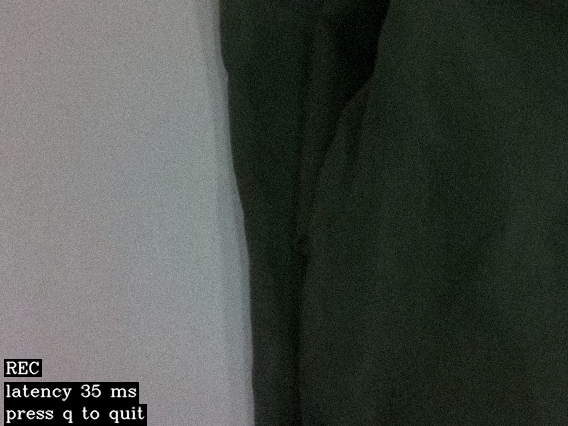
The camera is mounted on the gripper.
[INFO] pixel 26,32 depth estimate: 220 mm
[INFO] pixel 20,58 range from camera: 215 mm
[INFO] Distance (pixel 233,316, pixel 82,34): 132 mm
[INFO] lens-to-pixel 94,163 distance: 207 mm
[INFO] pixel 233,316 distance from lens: 201 mm
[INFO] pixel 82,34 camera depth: 225 mm
